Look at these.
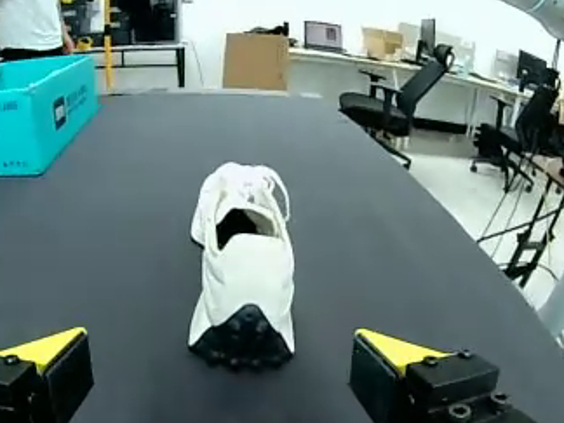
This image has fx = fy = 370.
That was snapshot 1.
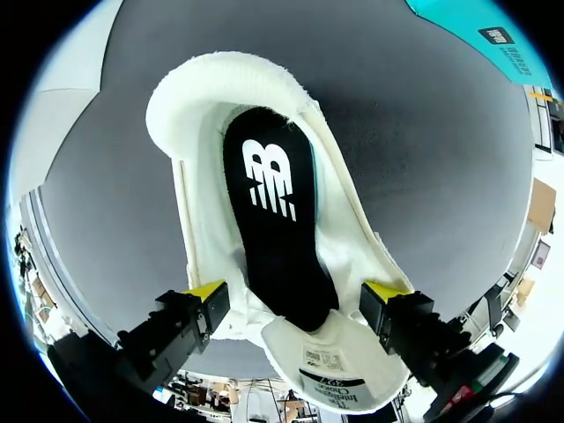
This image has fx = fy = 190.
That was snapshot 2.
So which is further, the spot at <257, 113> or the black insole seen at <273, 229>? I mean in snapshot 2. The black insole seen at <273, 229>.
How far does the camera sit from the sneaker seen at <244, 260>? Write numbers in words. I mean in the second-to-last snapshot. Twenty-six centimetres.
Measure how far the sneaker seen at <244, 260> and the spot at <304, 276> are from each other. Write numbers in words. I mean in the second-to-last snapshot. Seventeen centimetres.
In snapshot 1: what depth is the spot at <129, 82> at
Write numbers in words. Three hundred twelve centimetres.
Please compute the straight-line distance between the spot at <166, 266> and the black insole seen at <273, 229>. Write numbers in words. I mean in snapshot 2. Seventeen centimetres.
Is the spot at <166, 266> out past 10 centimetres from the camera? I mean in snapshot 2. Yes.
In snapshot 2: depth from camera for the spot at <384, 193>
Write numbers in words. Seventeen centimetres.
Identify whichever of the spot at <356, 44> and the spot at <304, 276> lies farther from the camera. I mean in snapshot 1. The spot at <356, 44>.
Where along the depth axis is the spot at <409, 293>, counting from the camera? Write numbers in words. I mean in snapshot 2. Seven centimetres.
